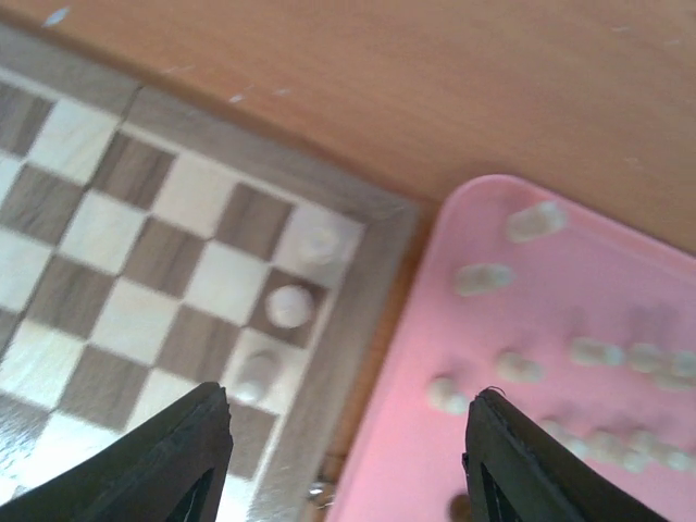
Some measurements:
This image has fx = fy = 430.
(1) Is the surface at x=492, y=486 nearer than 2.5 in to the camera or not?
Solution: Nope
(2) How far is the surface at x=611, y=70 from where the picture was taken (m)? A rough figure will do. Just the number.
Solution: 0.26
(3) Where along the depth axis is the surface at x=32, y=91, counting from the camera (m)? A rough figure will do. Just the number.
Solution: 0.19
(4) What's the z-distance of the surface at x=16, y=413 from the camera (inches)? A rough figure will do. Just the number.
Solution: 7
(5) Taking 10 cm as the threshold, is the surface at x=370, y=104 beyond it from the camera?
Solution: Yep
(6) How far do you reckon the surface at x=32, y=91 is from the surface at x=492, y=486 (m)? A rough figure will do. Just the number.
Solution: 0.23
